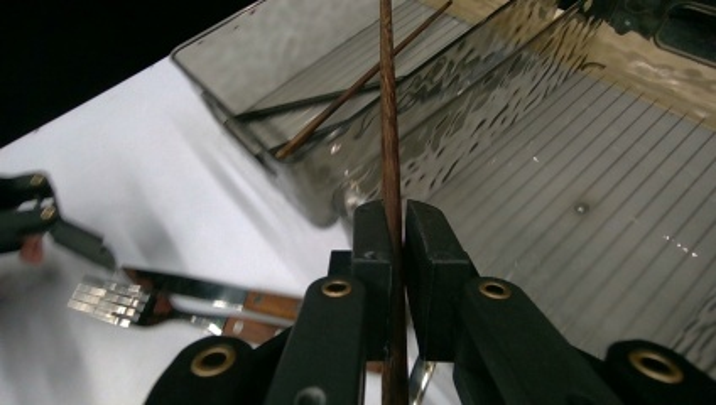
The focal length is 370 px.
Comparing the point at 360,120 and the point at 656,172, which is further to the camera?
the point at 656,172

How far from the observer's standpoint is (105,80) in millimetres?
416

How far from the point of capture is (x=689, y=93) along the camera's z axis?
254 millimetres

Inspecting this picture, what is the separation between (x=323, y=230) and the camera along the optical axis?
25.2cm

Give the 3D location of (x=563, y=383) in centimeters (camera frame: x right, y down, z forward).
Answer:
(2.7, 2.4, 4.9)

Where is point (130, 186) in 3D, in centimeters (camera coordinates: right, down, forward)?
(-18.9, -1.4, 30.4)

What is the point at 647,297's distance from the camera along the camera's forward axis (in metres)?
0.20

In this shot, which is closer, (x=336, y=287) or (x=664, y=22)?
(x=336, y=287)

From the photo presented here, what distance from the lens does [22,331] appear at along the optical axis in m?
0.25

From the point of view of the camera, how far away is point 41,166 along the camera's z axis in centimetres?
33.8

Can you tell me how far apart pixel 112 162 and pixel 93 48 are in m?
0.17

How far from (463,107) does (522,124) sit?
0.09 m

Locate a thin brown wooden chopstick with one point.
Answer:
(389,102)

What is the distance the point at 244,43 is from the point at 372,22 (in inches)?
5.50

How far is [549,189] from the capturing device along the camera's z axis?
24.1cm

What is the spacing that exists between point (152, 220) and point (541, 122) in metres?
0.30

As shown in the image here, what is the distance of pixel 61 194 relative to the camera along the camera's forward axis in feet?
1.03

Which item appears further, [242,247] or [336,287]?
[242,247]
